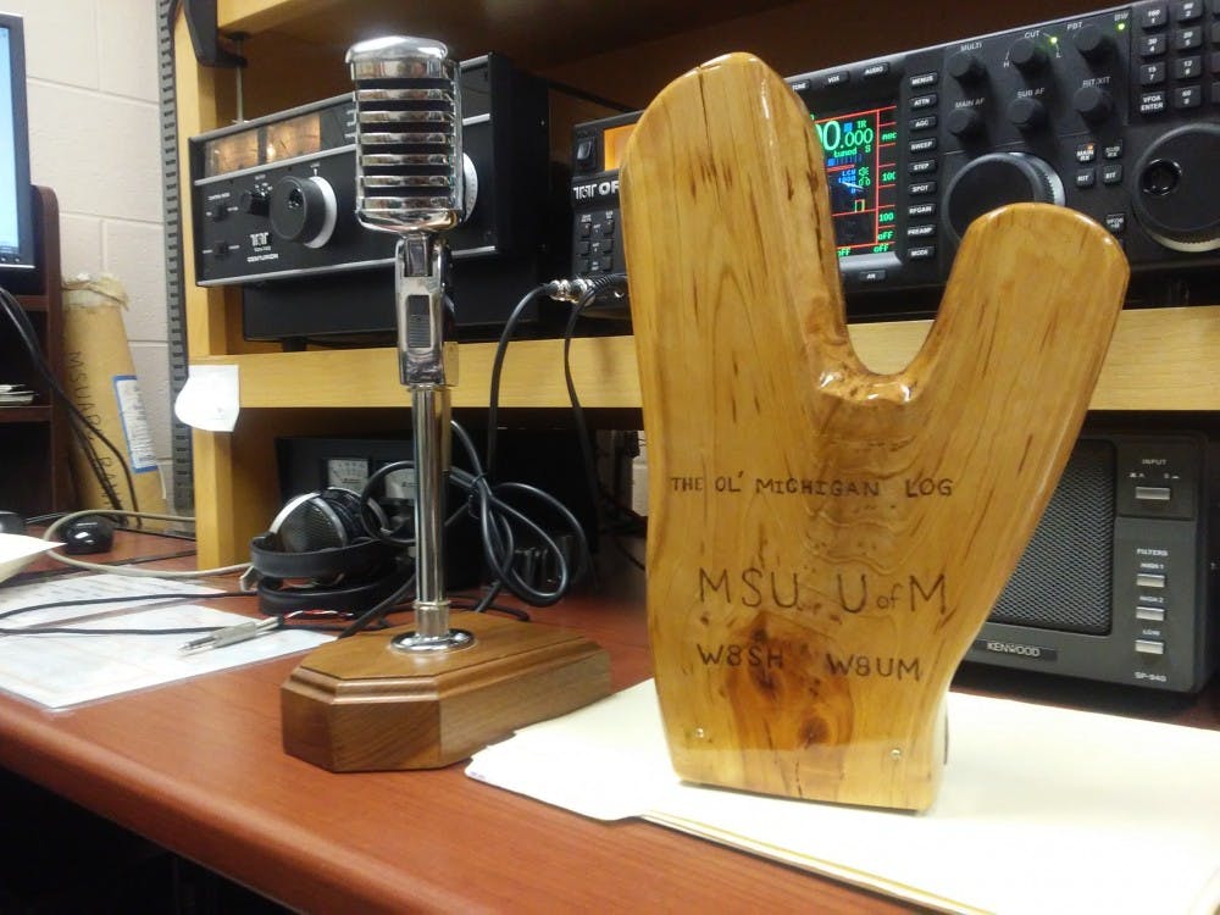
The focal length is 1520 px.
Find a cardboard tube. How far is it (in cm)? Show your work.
Pixel: (107, 397)
Edges: (86, 277), (127, 509)
Size in pixels = sqrt((127 - 86)**2 + (509 - 277)**2) = 236 px
True size ~ 26.8 cm
Depth = focal length * true size / size in pixels = 1520 * 26.8 / 236 = 172.6 cm
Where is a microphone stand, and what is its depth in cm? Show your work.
Pixel: (427, 659)
Edges: (409, 43), (433, 763)
Size in pixels = sqrt((433 - 409)**2 + (763 - 43)**2) = 720 px
True size ~ 39.3 cm
Depth = focal length * true size / size in pixels = 1520 * 39.3 / 720 = 83.0 cm
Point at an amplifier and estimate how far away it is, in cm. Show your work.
Pixel: (350, 264)
Edges: (197, 238), (563, 187)
Size in pixels = sqrt((563 - 197)**2 + (238 - 187)**2) = 370 px
True size ~ 27.8 cm
Depth = focal length * true size / size in pixels = 1520 * 27.8 / 370 = 114.2 cm
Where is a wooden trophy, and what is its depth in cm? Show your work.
Pixel: (833, 445)
Edges: (760, 61), (846, 799)
Size in pixels = sqrt((846 - 760)**2 + (799 - 61)**2) = 743 px
True size ~ 35.8 cm
Depth = focal length * true size / size in pixels = 1520 * 35.8 / 743 = 73.2 cm
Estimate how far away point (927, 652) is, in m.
0.72
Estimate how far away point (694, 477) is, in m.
0.76
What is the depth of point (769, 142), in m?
0.73
